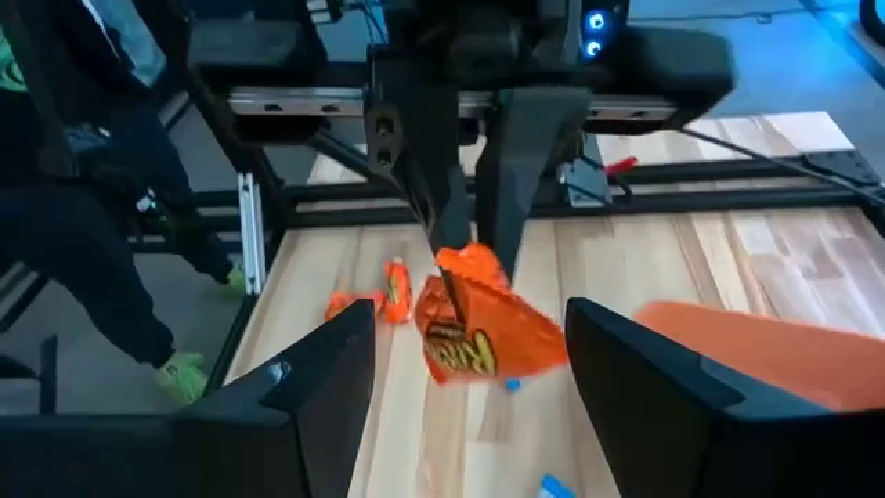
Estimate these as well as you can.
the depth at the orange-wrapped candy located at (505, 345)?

about 13.6 cm

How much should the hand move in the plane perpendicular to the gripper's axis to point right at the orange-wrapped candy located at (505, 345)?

0.9 cm to the right; 2.0 cm down

